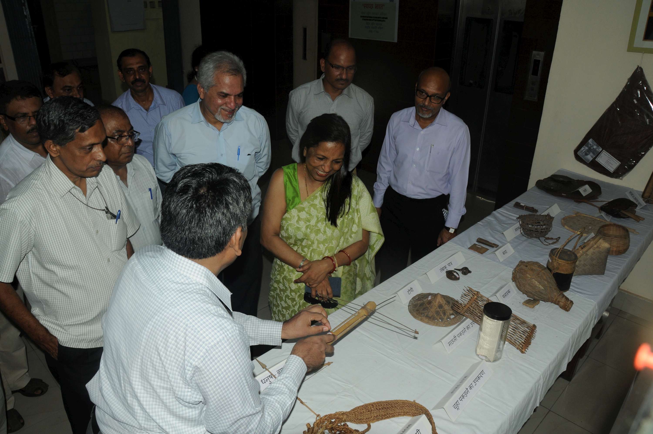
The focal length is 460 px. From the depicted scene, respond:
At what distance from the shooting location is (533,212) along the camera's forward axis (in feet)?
10.1

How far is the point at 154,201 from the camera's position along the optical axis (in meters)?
2.51

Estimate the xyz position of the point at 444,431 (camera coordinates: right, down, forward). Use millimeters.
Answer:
(388, 703, 1511)

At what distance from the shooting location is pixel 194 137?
269cm

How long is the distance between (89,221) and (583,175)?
353cm

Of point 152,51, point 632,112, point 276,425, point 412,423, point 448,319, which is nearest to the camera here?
point 276,425

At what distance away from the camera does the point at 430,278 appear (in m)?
2.32

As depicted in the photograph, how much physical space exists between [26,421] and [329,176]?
2.19 meters

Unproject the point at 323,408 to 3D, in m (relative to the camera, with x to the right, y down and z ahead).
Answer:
(-0.01, 0.66, 1.58)

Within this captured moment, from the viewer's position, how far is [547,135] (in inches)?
148

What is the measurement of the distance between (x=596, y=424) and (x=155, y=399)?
2543mm

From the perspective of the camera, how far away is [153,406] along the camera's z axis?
3.80 feet

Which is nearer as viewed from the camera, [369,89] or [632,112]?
[632,112]

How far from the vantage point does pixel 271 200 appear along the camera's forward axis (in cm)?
232

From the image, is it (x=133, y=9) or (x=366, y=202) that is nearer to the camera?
(x=366, y=202)

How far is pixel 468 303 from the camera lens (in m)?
2.04

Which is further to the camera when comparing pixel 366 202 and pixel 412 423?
pixel 366 202

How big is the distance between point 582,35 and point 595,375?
239cm

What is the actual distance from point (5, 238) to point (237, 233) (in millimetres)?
1025

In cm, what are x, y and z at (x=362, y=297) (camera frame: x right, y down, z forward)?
(17, 39, 221)

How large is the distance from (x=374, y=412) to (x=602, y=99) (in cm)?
307

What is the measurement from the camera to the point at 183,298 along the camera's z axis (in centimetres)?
113

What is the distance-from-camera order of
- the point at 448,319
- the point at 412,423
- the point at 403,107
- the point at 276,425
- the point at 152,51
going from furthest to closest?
the point at 152,51, the point at 403,107, the point at 448,319, the point at 412,423, the point at 276,425
